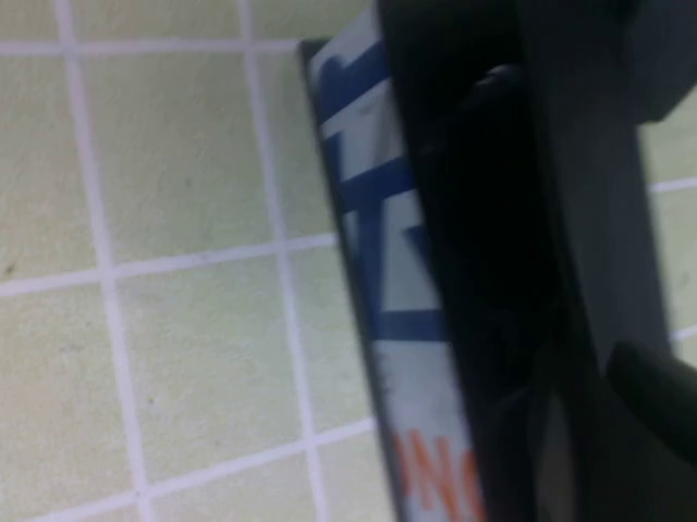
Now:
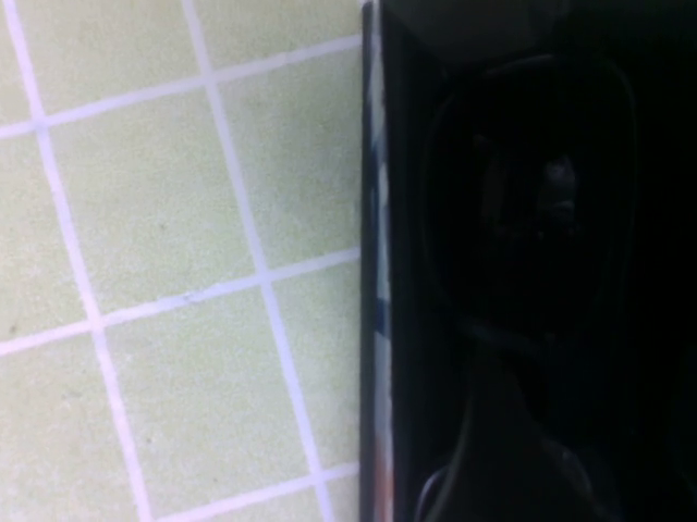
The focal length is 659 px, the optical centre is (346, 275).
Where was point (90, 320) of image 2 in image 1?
[101, 269]
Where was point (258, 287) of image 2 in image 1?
[274, 255]
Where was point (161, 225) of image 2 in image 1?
[187, 181]
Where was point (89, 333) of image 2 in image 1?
[98, 283]
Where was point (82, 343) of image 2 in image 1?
[89, 292]
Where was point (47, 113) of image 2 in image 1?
[78, 40]
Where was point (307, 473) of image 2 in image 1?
[302, 438]
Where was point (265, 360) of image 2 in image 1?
[274, 327]
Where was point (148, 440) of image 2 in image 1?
[151, 401]
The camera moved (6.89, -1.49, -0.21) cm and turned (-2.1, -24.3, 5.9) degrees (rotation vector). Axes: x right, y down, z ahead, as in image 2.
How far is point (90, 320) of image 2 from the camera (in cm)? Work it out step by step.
In image 1: (101, 269)
Lens distortion: small
Corrected for the turn = (101, 269) rotated by (2.1, 24.3, -5.9) degrees = (390, 255)
Parallax in x = 390 - 90 = 300 px
Pixels from centre = 390 - 346 = 44 px
Depth = (focal length × move right - pixels from centre × move ahead) / parallax = (659 × 6.89 - 44 × (-0.21)) / 300 = (4540.51 - (-9.24)) / 300 = 4549.75 / 300 = 15.2 cm
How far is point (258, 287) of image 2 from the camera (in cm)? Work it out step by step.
In image 1: (274, 255)
Lens distortion: small
Corrected for the turn = (274, 255) rotated by (2.1, 24.3, -5.9) degrees = (557, 222)
Parallax in x = 557 - 258 = 299 px
Pixels from centre = 557 - 346 = 211 px
Depth = (focal length × move right - pixels from centre × move ahead) / parallax = (659 × 6.89 - 211 × (-0.21)) / 299 = (4540.51 - (-44.31)) / 299 = 4584.82 / 299 = 15.3 cm
